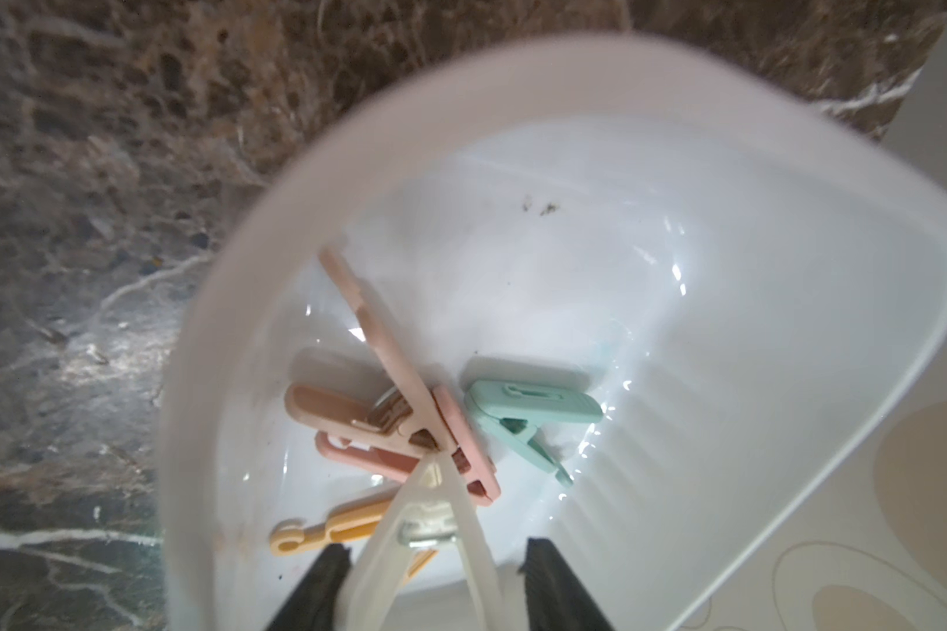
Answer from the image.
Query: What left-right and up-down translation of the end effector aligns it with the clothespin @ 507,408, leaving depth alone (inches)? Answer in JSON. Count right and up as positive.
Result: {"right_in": 1, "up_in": 0}
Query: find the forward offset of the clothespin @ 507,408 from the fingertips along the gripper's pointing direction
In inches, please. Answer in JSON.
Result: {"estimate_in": 2}
